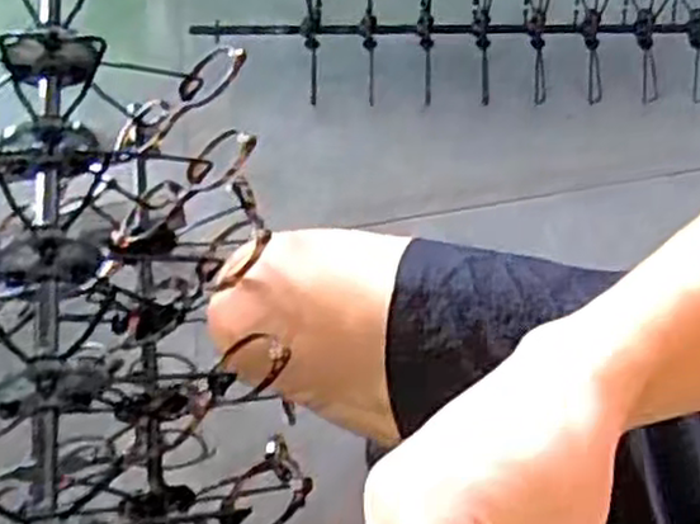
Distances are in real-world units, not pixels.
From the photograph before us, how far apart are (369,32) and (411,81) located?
8.5 centimetres

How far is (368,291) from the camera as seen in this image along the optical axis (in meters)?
0.516

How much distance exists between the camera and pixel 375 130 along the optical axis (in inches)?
44.06

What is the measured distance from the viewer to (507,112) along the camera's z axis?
1100 mm

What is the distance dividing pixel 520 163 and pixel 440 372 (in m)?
0.636

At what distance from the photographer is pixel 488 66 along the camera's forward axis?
1103 millimetres

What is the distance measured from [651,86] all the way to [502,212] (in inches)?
10.93

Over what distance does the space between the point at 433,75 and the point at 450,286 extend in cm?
66.4

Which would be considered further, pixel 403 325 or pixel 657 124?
pixel 657 124

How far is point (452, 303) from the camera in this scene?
1.623 ft

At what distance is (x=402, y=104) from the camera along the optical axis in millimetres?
1117

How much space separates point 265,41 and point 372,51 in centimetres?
13.8

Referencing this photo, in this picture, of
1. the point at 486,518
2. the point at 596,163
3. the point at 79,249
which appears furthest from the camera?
the point at 596,163

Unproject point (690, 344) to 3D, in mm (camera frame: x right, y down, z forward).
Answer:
(131, 32, 330)

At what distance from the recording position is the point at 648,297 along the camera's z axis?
350 mm

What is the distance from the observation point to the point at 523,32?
1098mm

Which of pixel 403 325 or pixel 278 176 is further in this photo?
pixel 278 176

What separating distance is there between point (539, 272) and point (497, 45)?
654 millimetres

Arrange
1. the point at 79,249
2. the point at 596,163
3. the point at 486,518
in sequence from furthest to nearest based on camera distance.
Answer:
the point at 596,163
the point at 79,249
the point at 486,518

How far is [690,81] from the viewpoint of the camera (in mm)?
1108

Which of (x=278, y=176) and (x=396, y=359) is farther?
(x=278, y=176)

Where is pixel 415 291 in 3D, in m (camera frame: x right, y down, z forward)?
(0.038, 0.015, 0.498)

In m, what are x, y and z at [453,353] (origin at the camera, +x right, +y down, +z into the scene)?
(0.059, 0.049, 0.493)
